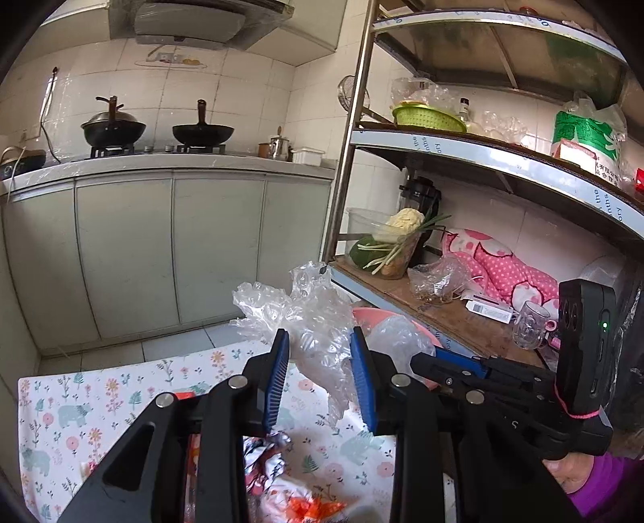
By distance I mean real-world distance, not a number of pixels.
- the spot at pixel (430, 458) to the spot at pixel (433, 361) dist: 14 cm
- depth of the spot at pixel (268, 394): 8 cm
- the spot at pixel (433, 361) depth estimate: 17 cm
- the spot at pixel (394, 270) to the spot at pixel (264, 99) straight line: 140 cm
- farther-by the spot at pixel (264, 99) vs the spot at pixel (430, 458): 124 cm
